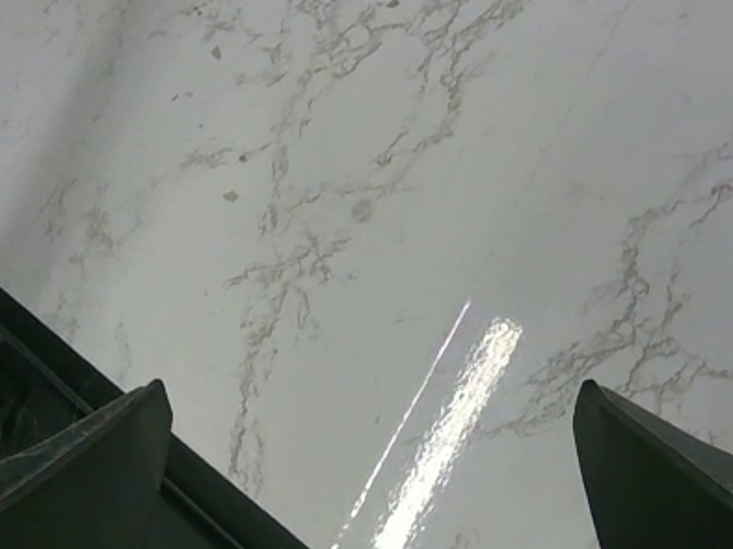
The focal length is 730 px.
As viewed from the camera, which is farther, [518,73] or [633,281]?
[518,73]

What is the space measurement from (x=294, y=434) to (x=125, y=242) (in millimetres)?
184

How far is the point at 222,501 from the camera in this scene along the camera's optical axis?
406 mm

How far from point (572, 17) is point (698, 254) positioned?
142mm

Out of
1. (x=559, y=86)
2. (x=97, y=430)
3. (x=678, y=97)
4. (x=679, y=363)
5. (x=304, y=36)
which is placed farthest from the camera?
(x=304, y=36)

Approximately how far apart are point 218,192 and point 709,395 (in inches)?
11.82

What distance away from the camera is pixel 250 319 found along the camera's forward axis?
1.389 ft

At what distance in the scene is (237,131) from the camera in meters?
0.461

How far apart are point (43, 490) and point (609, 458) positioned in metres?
0.092

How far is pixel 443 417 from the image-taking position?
0.357 m

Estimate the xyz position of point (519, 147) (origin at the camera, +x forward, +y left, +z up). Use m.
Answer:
(0.373, -0.079, 0.064)

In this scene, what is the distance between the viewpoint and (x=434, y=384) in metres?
0.364

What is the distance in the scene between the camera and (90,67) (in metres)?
0.539

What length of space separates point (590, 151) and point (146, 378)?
0.952 ft

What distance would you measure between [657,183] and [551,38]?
9.9 centimetres

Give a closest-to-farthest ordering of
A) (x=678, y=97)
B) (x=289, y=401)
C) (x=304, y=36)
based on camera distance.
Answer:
(x=678, y=97) → (x=289, y=401) → (x=304, y=36)

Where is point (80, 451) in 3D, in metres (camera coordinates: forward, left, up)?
(0.107, 0.042, -0.026)

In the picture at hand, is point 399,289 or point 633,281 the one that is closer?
point 633,281

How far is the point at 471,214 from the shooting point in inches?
14.82

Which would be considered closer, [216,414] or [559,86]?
[559,86]

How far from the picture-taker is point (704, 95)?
33.8cm

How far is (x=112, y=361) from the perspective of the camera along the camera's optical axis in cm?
46.4

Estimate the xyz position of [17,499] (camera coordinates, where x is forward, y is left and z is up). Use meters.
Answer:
(0.089, 0.043, -0.028)
